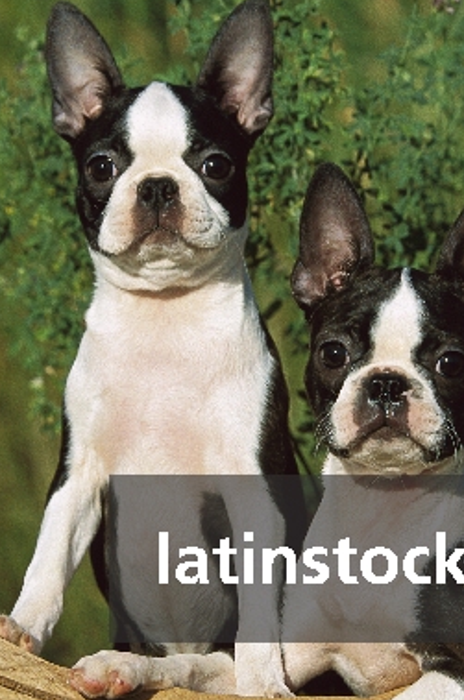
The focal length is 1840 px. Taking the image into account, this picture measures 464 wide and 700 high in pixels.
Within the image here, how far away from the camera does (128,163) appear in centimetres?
423

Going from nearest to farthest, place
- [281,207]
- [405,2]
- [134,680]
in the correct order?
[134,680]
[281,207]
[405,2]

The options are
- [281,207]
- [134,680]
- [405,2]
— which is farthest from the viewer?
[405,2]

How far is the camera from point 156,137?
4223 mm

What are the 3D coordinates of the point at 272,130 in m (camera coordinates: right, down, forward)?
(0.11, -0.60, 5.00)

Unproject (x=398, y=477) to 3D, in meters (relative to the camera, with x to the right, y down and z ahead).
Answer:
(0.38, 0.29, 4.15)

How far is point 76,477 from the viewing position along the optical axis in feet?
14.2

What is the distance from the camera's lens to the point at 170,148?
4.21 m

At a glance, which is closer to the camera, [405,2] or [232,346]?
[232,346]

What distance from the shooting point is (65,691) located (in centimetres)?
396

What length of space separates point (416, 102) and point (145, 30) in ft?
11.7

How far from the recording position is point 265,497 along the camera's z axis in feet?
13.8

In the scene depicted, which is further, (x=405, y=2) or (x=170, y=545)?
(x=405, y=2)

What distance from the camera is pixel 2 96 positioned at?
17.0 feet

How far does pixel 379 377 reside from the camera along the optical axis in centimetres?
393

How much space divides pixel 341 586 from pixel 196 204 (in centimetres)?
93

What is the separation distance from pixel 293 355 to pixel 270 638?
1734mm

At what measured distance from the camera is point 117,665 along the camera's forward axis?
392 centimetres

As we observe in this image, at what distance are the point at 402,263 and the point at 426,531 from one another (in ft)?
4.03

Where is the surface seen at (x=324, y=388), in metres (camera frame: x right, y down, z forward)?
(0.21, 0.09, 4.14)

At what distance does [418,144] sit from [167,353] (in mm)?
1249

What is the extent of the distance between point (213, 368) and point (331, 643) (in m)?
0.69

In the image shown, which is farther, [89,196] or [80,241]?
[80,241]
